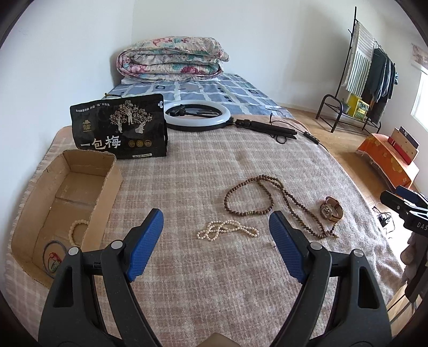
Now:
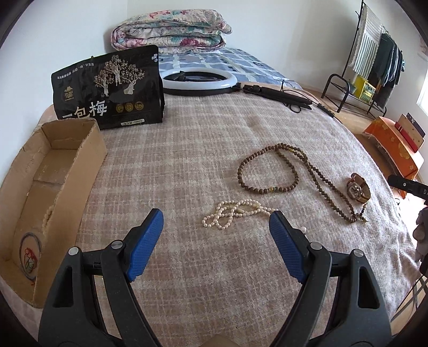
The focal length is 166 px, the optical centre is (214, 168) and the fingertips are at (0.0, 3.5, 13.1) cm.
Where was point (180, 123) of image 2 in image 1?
[181, 158]
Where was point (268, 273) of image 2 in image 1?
[244, 273]
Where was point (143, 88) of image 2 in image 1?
[151, 129]
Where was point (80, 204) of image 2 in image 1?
[104, 220]
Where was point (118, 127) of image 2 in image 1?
[129, 159]
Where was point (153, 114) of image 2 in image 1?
[159, 150]
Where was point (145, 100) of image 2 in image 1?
[152, 139]
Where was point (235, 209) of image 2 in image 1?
[221, 226]
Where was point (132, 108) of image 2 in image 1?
[142, 144]
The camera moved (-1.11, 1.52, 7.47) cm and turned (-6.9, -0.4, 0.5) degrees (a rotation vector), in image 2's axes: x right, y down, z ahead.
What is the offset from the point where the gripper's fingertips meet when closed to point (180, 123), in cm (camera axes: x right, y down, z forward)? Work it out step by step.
In image 1: (181, 158)
Lens distortion: too large to triangulate
Depth by eye ≈ 28.8 cm
Right of the camera ≈ -6.1 cm
Down from the camera ≈ -8.0 cm
From the fingertips = (right, down, depth) - fingertips = (-6.1, -8.0, 28.8) - (0.0, 3.5, 13.1) = (-6.1, -11.5, 15.7) cm
If I closed now, would that point be between the fingertips? no
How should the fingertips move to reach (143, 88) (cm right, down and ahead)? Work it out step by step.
In image 1: (151, 129)
Lens distortion: too large to triangulate
Depth by eye ≈ 23.3 cm
Right of the camera ≈ -11.8 cm
Down from the camera ≈ -13.3 cm
From the fingertips = (right, down, depth) - fingertips = (-11.8, -13.3, 23.3) - (0.0, 3.5, 13.1) = (-11.8, -16.8, 10.2) cm
If I closed now, would that point be between the fingertips? no
